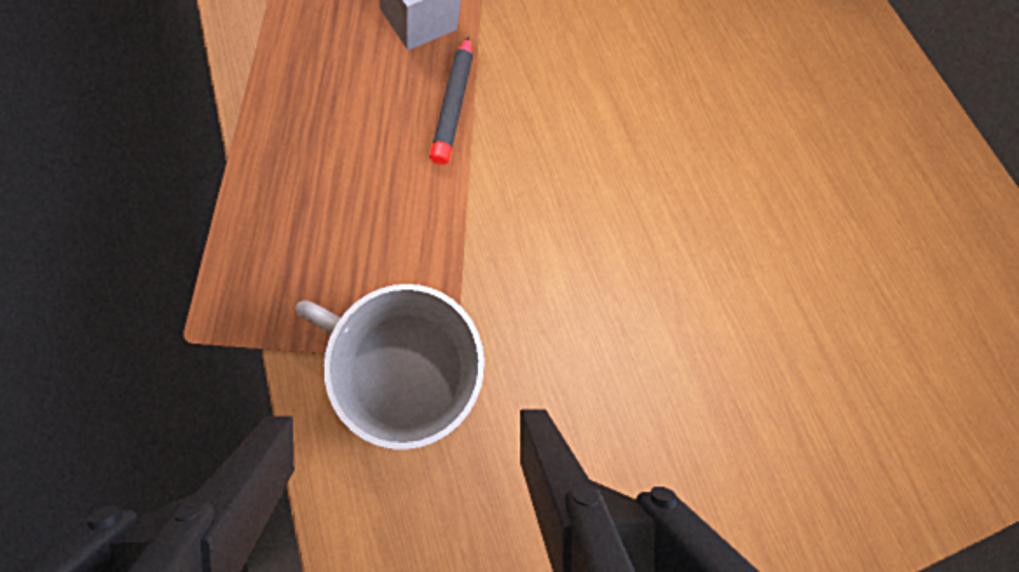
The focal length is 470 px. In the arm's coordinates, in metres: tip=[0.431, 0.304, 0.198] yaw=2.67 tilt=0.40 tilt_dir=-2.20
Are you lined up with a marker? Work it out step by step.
Marker: at (452, 105)
Where the gripper would land: (409, 408)
Gap right in the image: about 0.036 m
Gap up in the image: about 0.248 m
Image right, in the arm's axes = (cos(yaw), sin(yaw)) = (cos(2.67), sin(2.67)) = (-0.891, 0.454)
Image up, in the arm's axes = (-sin(yaw), cos(yaw)) = (-0.454, -0.891)
Move = gap right * image right + gap up * image up = 0.036 * (-0.891, 0.454) + 0.248 * (-0.454, -0.891) = (-0.145, -0.205) m
Goal = tip + move = (0.431, 0.304) + (-0.145, -0.205) = (0.286, 0.099) m
Length of the move = sqrt((-0.145)^2 + (-0.205)^2) = 0.251 m
Lined up (within 0.02 m)? 0.251 >= 0.02, so no
